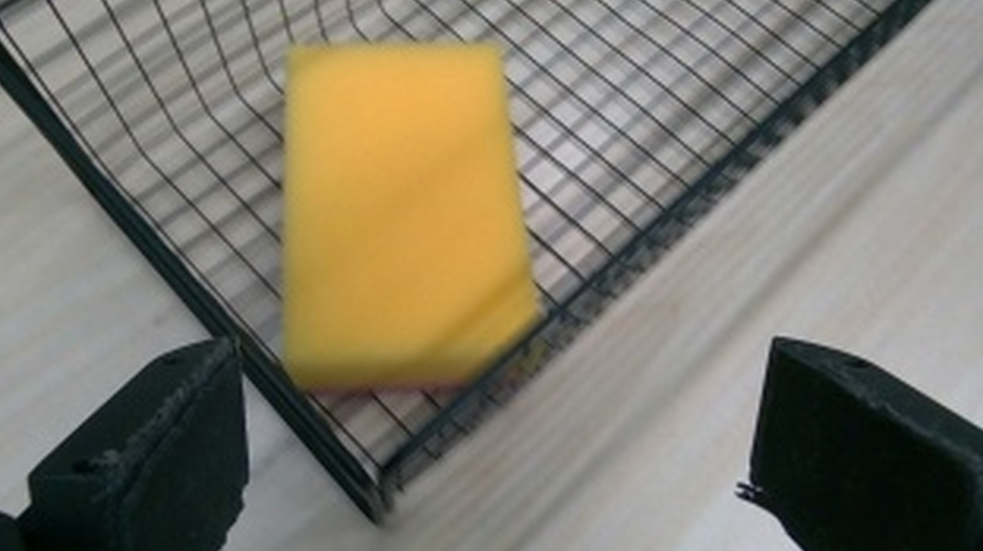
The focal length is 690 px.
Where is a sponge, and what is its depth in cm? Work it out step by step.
Position in the image: (404, 212)
Edges: (285, 220), (521, 211)
Apparent size = √((521 - 285)² + (220 - 211)²) = 236 px
Actual size ≈ 6.7 cm
Distance = focal length × actual size / apparent size = 690 × 6.7 / 236 = 19.6 cm
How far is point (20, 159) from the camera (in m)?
0.234
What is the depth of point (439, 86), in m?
0.210
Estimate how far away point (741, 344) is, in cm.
21.9
